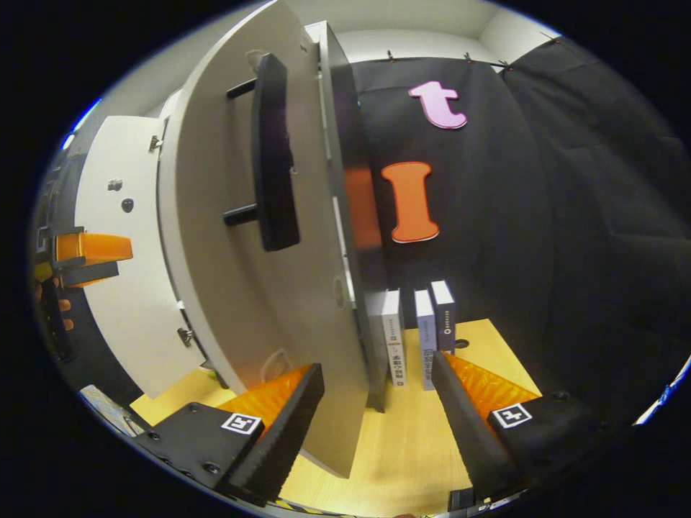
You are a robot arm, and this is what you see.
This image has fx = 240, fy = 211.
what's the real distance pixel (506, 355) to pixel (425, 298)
Approximately 35.6 centimetres.
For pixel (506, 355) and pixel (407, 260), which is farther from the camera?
Pixel (407, 260).
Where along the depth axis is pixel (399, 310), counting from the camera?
Approximately 49.9 centimetres.
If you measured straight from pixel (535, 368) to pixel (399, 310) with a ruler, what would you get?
Approximately 89.8 centimetres.
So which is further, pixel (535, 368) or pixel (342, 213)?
Pixel (535, 368).
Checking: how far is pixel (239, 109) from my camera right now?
Approximately 11.2 centimetres.
